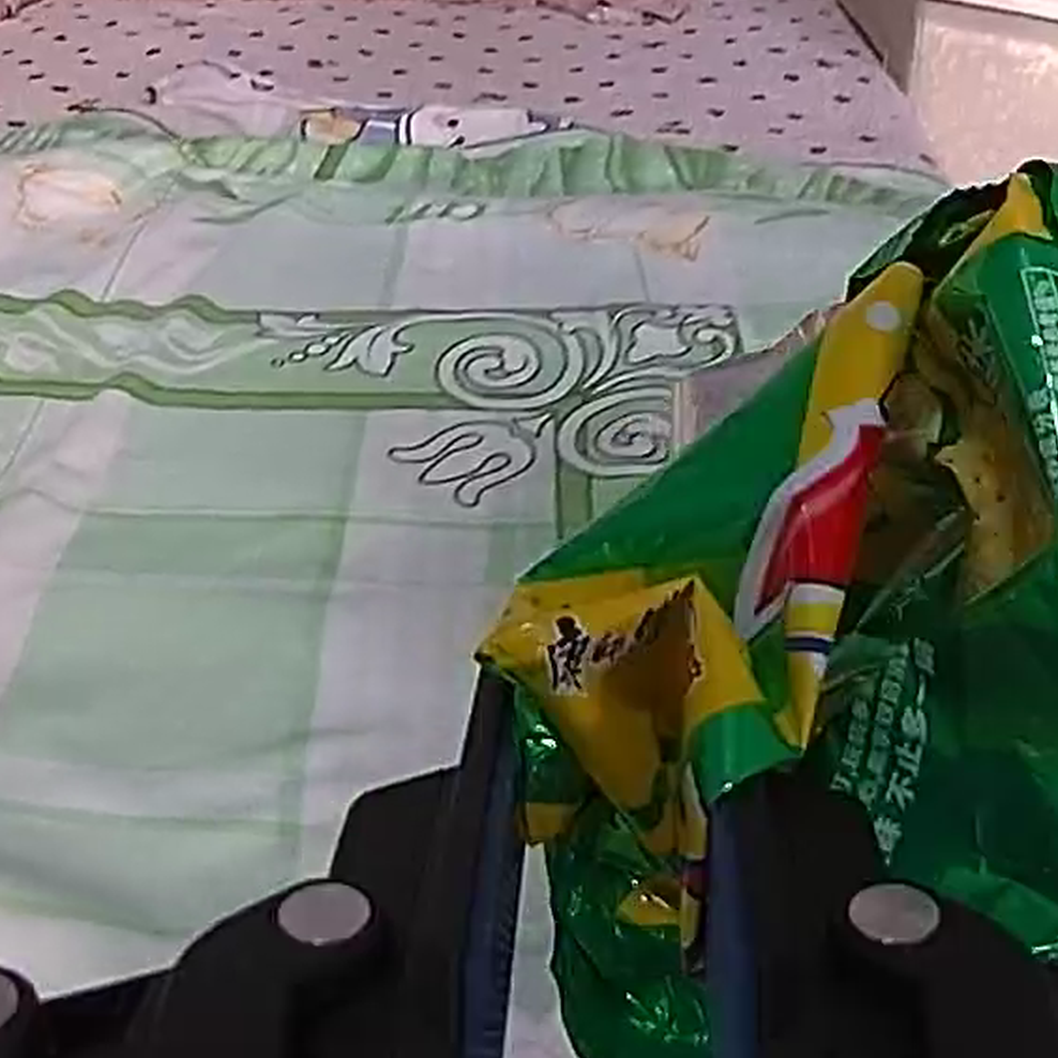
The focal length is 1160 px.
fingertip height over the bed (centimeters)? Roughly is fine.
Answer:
The drop is 23 cm.
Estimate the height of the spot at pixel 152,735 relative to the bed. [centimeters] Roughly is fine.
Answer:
It's 0 cm up.
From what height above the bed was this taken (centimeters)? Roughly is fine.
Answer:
It's 33 cm up.
